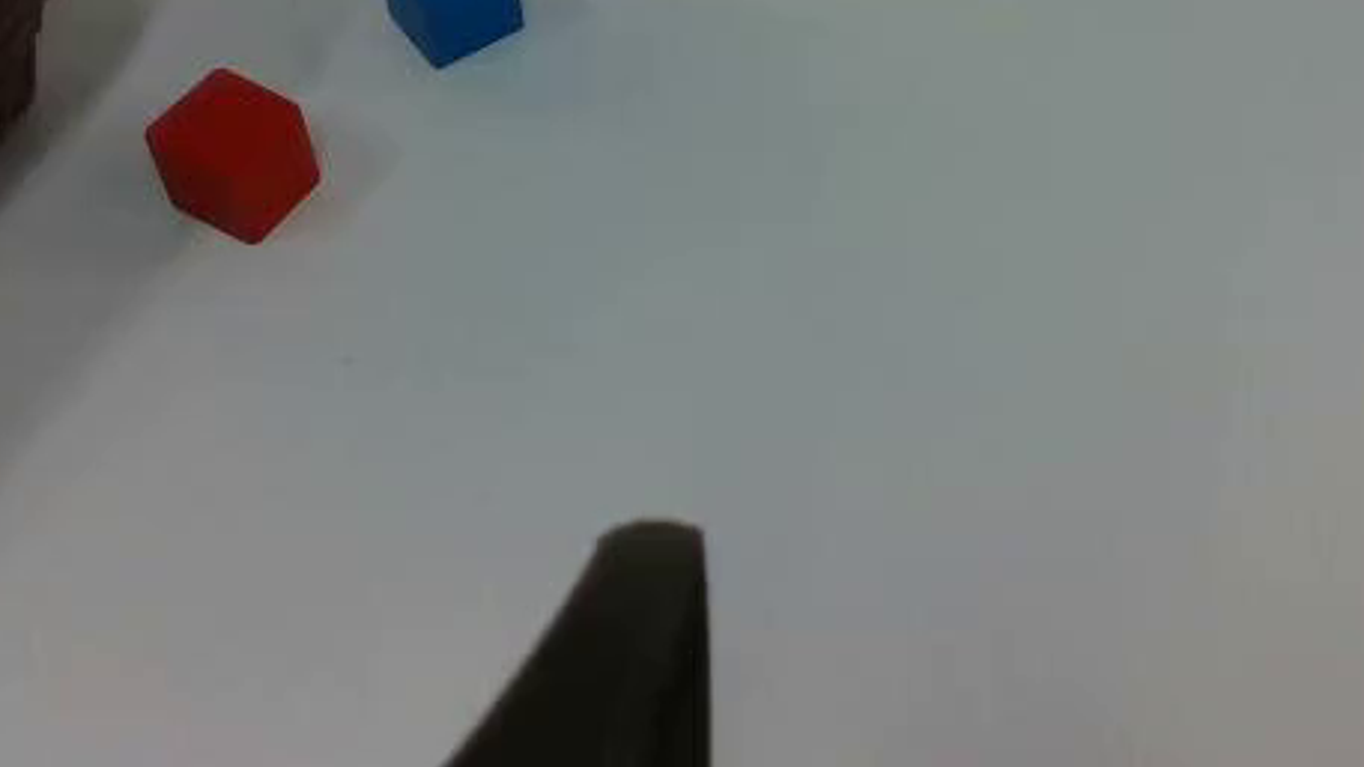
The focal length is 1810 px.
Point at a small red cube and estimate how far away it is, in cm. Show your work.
Location: (234, 150)
Edge pixels: (179, 98), (290, 210)
Apparent size = sqrt((290 - 179)**2 + (210 - 98)**2) = 158 px
Physical size ~ 4.0 cm
Distance from the camera = focal length * physical size / apparent size = 1810 * 4.0 / 158 = 45.8 cm
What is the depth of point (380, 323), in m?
0.463
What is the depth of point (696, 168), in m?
0.498
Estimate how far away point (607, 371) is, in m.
0.455
